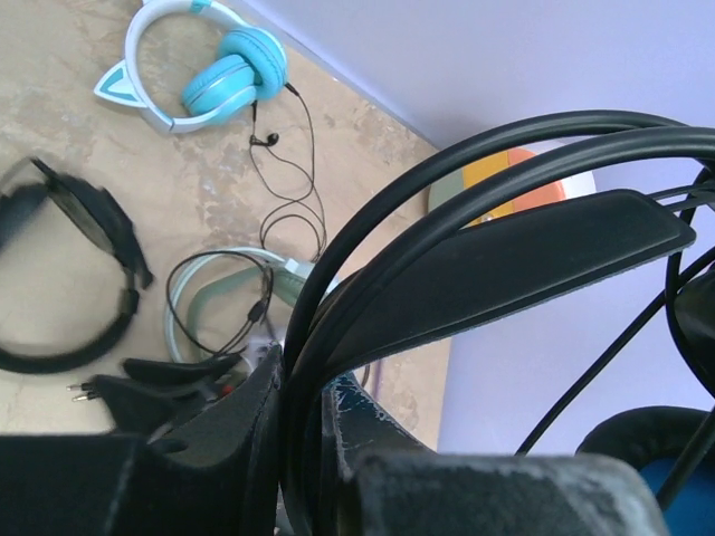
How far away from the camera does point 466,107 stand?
2.681 ft

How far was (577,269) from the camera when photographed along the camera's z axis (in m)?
0.106

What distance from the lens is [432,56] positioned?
2.307 ft

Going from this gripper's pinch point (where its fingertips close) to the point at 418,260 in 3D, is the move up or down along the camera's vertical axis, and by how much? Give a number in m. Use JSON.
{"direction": "up", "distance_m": 0.028}

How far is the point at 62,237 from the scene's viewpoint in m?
0.474

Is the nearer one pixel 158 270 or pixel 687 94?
pixel 158 270

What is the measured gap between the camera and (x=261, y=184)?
64.9 cm

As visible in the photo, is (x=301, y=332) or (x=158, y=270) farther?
(x=158, y=270)

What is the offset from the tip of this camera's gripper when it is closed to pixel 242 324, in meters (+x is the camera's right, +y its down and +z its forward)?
(-0.137, 0.048, 0.477)

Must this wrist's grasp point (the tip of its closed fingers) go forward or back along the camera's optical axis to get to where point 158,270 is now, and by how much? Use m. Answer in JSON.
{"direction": "forward", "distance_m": 0.397}

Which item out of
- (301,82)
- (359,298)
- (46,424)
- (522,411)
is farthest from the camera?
(522,411)

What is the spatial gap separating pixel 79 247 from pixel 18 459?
20.70 inches

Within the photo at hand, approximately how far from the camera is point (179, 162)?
564mm

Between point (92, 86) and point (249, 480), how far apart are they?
54.5 cm

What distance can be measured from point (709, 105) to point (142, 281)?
32.90 inches

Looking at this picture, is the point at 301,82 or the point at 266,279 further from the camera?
the point at 301,82

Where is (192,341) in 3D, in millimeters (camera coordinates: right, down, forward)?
(-199, 88, 567)

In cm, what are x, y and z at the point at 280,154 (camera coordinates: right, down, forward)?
(-10.8, -15.9, 67.2)

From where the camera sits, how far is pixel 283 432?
110 millimetres

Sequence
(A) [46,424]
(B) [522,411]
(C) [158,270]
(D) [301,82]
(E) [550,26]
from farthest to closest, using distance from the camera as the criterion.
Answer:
(B) [522,411] > (D) [301,82] > (E) [550,26] > (C) [158,270] > (A) [46,424]

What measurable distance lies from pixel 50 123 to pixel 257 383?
0.491 meters

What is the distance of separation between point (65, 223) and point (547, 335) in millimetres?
781

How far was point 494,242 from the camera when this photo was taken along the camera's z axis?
0.371ft

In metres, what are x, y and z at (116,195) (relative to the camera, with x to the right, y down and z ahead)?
(-0.264, -0.079, 0.513)

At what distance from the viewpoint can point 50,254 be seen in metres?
0.466

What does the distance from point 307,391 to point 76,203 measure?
47.0 centimetres

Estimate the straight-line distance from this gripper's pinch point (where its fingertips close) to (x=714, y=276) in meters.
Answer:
0.134
